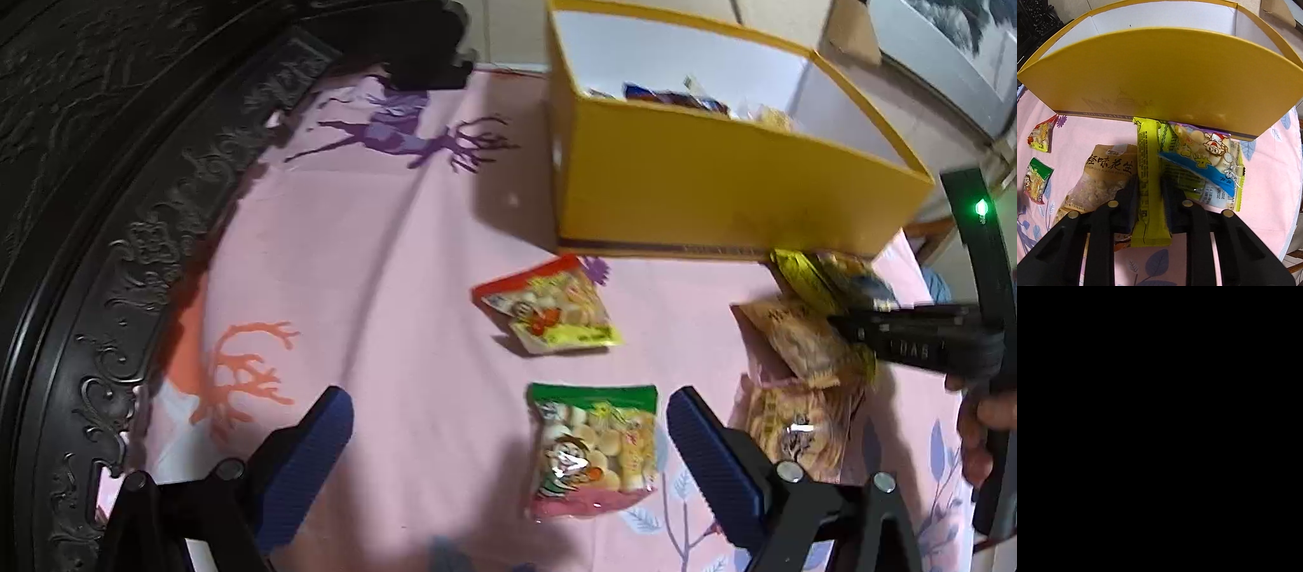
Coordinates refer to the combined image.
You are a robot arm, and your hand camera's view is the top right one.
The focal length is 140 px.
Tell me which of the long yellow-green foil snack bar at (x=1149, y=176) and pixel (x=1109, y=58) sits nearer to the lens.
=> Pixel (x=1109, y=58).
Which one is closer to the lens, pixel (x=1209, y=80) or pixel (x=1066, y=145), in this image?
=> Pixel (x=1209, y=80).
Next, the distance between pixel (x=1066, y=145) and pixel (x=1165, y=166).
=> About 15.4 cm.
